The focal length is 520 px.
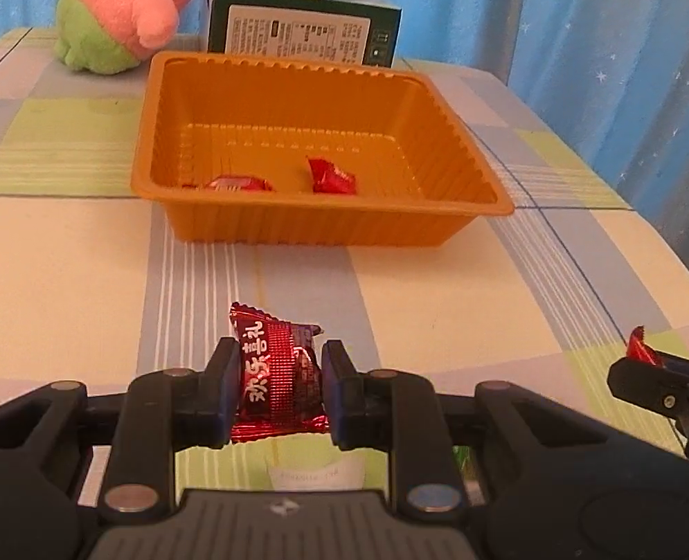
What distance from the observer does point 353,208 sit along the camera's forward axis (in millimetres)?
335

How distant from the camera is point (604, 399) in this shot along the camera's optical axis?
34.0cm

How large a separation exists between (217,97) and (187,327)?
9.85 inches

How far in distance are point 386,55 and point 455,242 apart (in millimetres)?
247

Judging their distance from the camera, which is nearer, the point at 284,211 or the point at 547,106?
the point at 284,211

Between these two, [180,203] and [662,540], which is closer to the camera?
[662,540]

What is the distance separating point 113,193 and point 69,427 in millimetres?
346

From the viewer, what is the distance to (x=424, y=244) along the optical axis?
0.42 m

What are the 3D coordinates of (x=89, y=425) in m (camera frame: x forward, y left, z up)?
(0.088, 0.048, -0.029)

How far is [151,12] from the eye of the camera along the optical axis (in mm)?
474

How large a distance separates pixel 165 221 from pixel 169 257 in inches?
1.60

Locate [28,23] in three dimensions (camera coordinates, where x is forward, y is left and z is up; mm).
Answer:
(799, 625, 504)

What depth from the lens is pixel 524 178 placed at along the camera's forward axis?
0.55m

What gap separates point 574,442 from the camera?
81mm

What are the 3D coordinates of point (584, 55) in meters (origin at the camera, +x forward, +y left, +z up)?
(0.841, -0.467, 0.406)

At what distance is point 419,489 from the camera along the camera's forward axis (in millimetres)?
67

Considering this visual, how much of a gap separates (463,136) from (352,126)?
0.13m

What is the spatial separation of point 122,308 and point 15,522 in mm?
277

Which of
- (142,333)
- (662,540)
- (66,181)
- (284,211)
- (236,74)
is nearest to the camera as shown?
(662,540)

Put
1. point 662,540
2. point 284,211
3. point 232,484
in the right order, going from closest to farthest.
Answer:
1. point 662,540
2. point 232,484
3. point 284,211

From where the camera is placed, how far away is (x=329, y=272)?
1.236 feet

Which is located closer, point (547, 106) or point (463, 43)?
point (463, 43)

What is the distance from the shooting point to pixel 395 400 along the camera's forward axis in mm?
96
